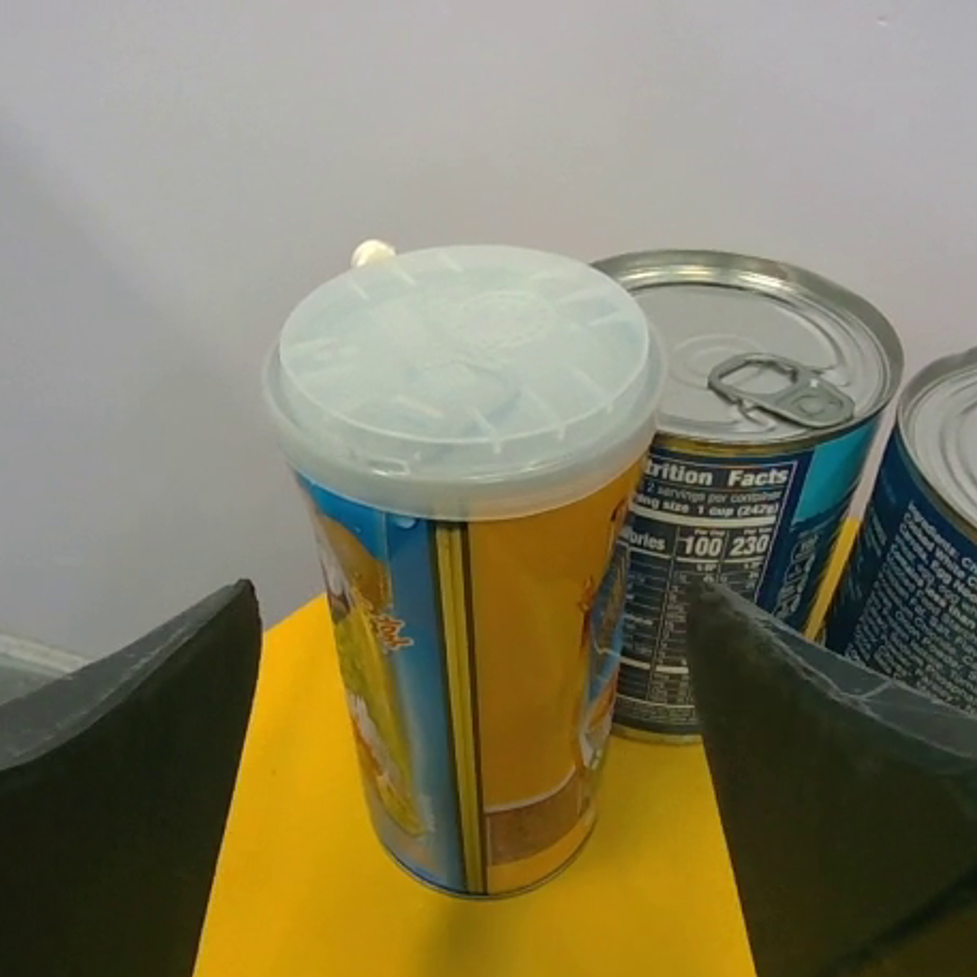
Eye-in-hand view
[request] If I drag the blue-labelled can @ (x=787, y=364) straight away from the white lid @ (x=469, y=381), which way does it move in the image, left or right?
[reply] Right
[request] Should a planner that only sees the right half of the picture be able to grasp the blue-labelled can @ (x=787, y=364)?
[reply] Yes
